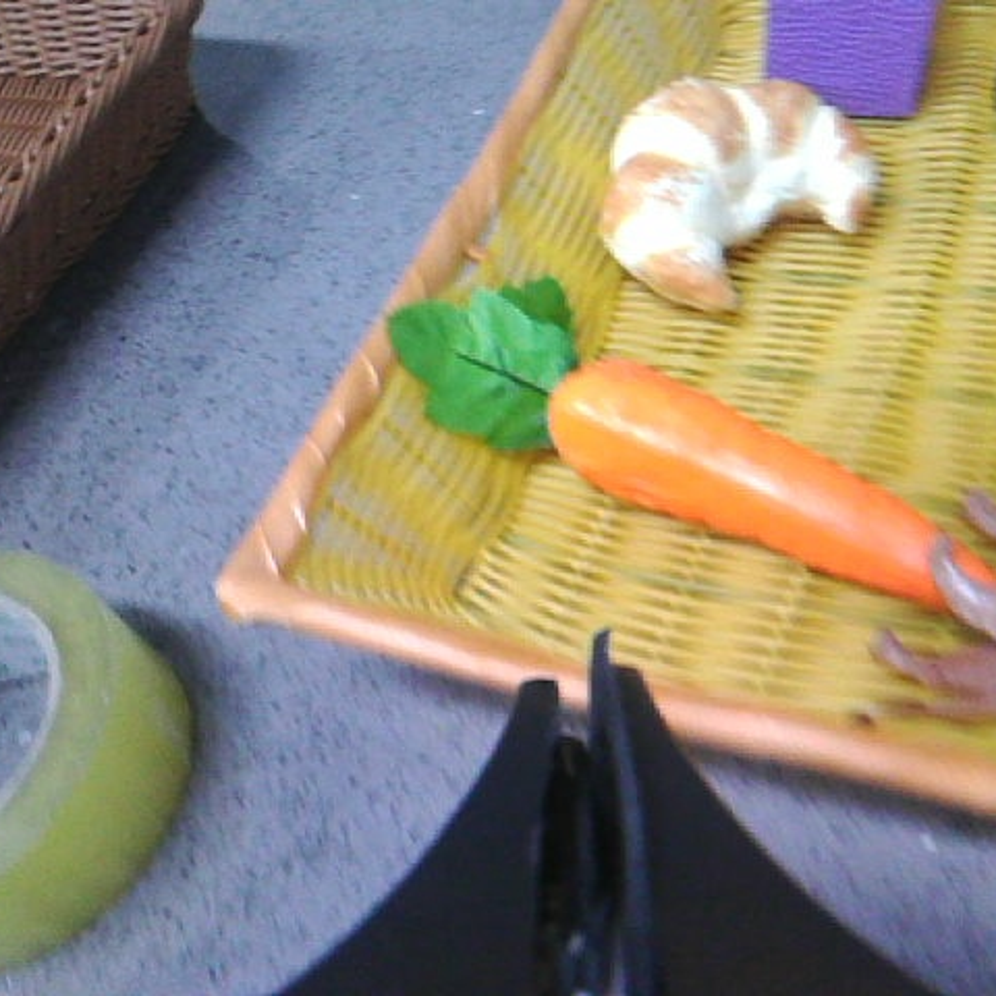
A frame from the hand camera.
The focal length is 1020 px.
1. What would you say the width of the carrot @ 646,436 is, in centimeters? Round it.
approximately 3 cm
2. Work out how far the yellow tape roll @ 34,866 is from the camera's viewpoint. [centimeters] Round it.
approximately 26 cm
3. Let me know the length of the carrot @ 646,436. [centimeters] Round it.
approximately 12 cm
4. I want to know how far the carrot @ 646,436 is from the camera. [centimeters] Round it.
approximately 29 cm
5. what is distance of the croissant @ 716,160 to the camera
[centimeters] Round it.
approximately 35 cm
